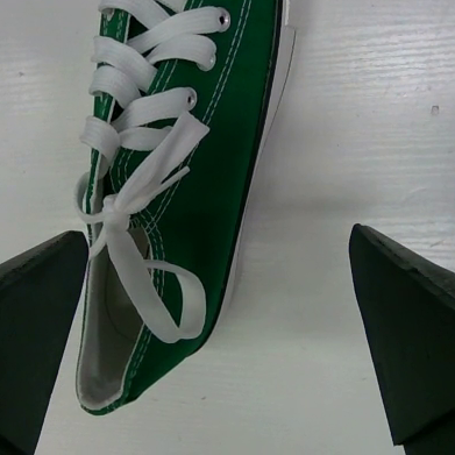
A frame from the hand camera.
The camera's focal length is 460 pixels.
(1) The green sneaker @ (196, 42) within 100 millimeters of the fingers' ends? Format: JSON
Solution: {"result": true}
